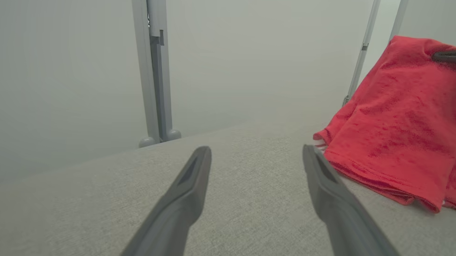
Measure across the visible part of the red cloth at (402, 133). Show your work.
Real size: about 20.8 cm
Opposite edges: (383, 195), (433, 40)
Apparent size = sqrt((433 - 383)^2 + (195 - 40)^2) = 163 px
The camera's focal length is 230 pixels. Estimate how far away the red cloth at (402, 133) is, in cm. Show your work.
Distance from the camera = focal length * real size / apparent size = 230 * 20.8 / 163 = 29.3 cm
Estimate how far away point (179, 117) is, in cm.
67.1
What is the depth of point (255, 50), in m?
0.74
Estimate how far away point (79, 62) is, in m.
0.46
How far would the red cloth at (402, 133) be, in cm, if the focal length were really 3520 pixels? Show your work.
Distance from the camera = focal length * real size / apparent size = 3520 * 20.8 / 163 = 449.2 cm
